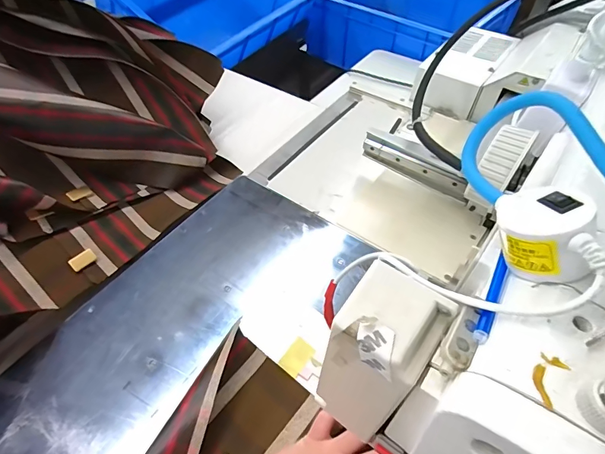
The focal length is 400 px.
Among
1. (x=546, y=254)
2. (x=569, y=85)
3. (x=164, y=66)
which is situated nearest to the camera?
(x=546, y=254)

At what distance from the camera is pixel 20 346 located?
0.435 meters

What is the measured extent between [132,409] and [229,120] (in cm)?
49.9

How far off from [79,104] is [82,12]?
192 mm

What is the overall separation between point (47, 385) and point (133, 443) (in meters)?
0.118

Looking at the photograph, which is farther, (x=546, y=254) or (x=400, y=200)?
(x=400, y=200)

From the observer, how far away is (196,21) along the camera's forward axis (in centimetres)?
119.2

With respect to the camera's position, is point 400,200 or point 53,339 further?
point 400,200

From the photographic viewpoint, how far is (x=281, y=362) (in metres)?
0.424

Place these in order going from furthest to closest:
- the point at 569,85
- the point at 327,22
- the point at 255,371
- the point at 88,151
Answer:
the point at 327,22 → the point at 88,151 → the point at 255,371 → the point at 569,85

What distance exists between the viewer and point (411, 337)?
7.28 inches

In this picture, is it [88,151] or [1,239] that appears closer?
[1,239]

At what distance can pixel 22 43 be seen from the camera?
1.637 ft

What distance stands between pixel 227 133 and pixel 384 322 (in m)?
0.580

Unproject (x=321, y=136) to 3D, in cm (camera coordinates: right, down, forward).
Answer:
(2.9, -15.5, 68.6)

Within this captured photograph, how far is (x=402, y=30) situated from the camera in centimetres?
108.1

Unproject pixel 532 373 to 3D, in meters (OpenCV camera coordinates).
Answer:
(0.089, 0.057, 0.171)

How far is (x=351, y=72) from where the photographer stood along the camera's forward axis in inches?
40.85

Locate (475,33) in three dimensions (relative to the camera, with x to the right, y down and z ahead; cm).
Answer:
(31.8, -36.3, 78.8)

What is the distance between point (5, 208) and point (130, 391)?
0.267 meters

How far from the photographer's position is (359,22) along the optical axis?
3.735ft

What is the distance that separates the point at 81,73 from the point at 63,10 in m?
0.098

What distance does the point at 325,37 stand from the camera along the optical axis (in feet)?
3.991
